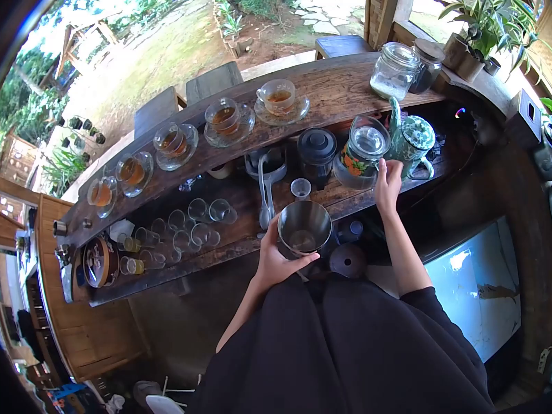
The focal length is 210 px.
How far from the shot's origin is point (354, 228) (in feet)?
3.37

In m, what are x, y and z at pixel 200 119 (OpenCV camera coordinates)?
(-0.224, -0.253, 0.555)

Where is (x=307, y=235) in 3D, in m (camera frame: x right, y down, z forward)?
(0.069, 0.062, 0.456)

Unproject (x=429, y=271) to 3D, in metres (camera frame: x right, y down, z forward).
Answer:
(0.472, 0.200, 0.508)

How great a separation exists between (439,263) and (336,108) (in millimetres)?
568

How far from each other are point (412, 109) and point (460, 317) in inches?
29.09

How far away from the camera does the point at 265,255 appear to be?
1.195ft

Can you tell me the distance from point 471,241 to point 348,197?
503 mm

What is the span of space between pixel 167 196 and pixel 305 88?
555 mm

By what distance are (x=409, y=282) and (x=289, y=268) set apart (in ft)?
0.82

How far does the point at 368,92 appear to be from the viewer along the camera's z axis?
0.50 metres

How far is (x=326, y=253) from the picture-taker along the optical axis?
1.18 meters

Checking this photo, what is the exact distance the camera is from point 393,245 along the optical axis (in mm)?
394

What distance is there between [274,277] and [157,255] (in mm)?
474

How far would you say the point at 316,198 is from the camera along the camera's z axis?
1.941 ft

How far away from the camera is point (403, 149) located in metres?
0.44

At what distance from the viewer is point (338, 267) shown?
1186 mm

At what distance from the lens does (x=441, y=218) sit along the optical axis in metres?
0.94
